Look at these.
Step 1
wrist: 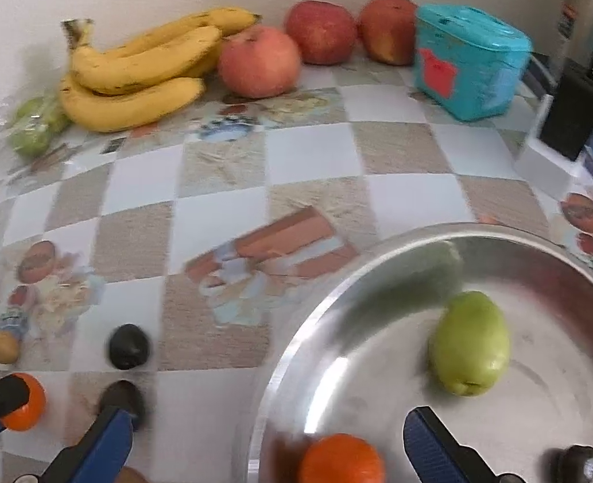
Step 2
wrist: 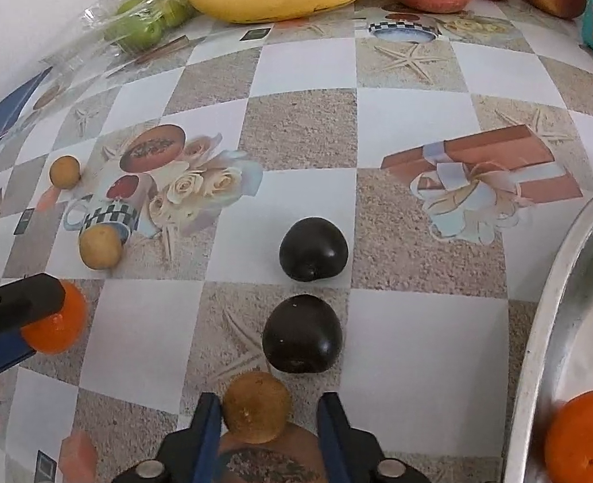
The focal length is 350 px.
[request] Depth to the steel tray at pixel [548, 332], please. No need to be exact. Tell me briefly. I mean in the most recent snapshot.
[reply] Around 8 cm.
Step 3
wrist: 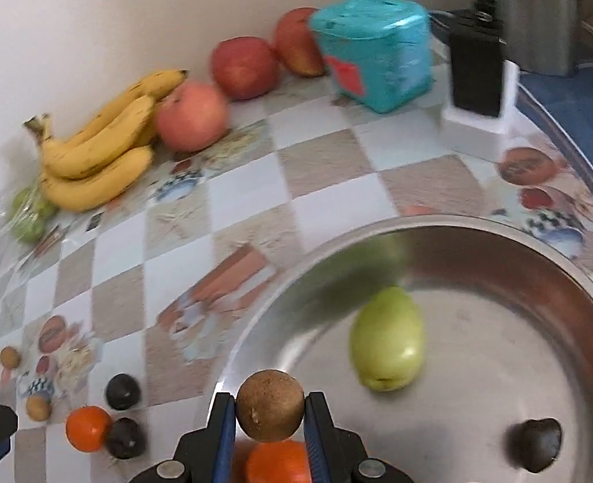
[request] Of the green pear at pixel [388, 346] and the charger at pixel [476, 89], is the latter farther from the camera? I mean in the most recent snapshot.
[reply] Yep.
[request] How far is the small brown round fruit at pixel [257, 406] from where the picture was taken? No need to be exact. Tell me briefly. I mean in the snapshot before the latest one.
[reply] Close to 11 cm.
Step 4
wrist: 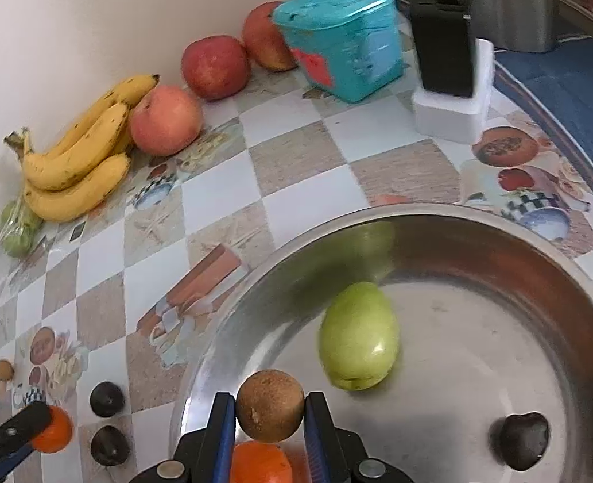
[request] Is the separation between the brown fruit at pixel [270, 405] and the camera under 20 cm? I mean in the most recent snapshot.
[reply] Yep.
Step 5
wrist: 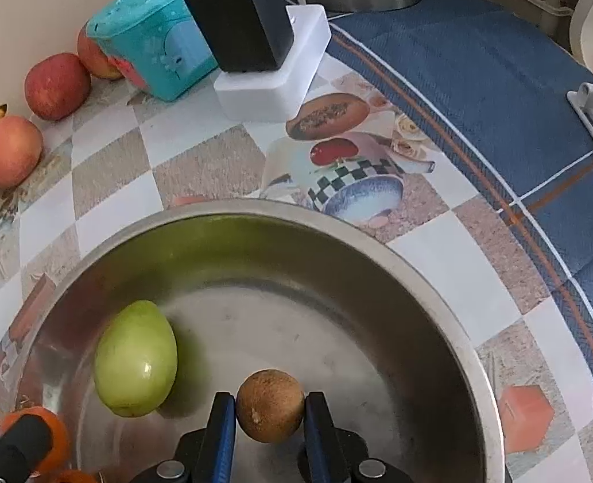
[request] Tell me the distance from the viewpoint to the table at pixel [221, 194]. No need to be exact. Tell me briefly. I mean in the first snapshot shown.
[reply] Around 24 cm.
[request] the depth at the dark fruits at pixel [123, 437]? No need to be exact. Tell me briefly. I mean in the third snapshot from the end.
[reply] Looks like 18 cm.
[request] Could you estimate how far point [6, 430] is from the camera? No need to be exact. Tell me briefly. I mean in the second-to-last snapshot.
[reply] Around 12 cm.
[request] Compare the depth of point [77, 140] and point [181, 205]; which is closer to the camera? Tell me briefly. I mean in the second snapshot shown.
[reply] The nearer one is point [181, 205].
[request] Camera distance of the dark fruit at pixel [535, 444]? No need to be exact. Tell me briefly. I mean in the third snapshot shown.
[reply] I'd estimate 11 cm.
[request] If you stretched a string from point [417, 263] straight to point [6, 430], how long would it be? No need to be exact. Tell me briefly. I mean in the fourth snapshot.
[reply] That's roughly 25 cm.
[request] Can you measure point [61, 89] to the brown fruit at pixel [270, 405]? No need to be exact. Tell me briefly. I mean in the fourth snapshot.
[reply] Just about 47 cm.
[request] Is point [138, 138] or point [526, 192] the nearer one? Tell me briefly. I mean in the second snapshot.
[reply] Point [526, 192].
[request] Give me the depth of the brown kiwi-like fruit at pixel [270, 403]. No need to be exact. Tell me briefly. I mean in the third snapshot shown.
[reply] That's 10 cm.
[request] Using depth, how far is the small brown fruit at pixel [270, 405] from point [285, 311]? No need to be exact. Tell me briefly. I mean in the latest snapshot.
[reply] Straight line: 5 cm.
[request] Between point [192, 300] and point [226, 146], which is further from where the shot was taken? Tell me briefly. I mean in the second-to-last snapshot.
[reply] That would be point [226, 146].
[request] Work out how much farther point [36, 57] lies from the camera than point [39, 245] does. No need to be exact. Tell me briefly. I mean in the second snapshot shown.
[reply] Just about 20 cm.
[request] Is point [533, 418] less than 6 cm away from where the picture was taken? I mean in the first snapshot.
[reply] Nope.
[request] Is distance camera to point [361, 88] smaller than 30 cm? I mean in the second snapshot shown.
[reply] Yep.
